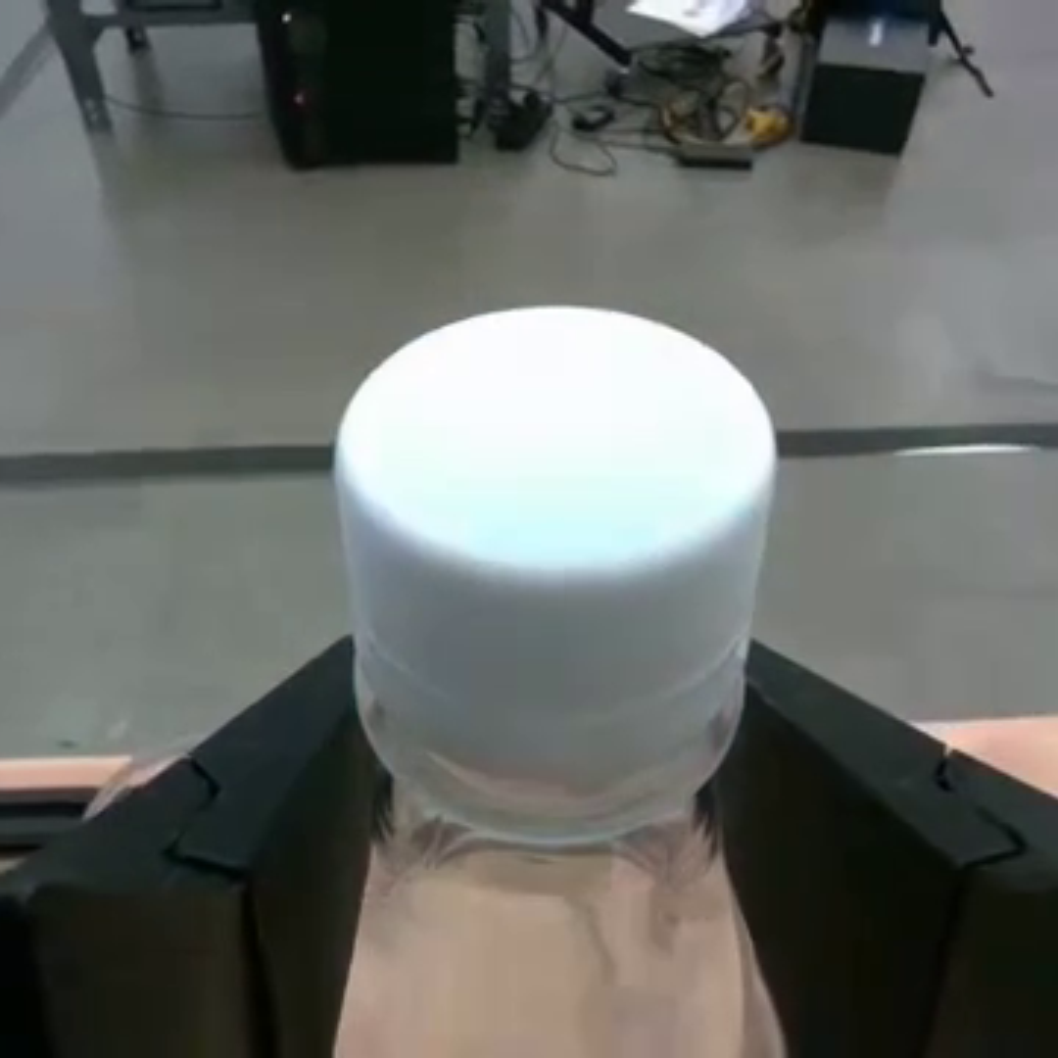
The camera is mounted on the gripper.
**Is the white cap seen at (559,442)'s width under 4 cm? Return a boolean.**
true

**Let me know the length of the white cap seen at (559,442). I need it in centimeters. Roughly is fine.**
4 cm

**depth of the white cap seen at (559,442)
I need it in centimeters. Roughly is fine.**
7 cm

